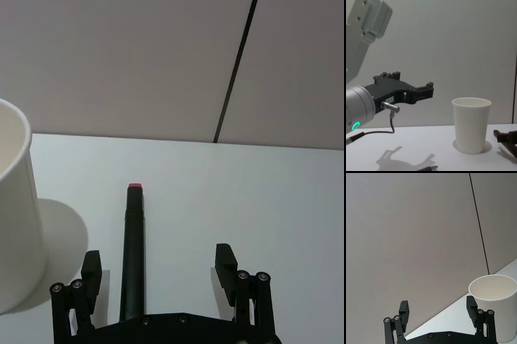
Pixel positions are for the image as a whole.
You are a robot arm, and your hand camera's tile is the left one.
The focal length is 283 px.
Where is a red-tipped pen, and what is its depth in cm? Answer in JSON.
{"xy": [133, 259], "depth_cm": 19.8}
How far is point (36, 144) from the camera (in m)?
0.304
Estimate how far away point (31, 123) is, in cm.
30.7
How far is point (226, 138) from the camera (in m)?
0.318
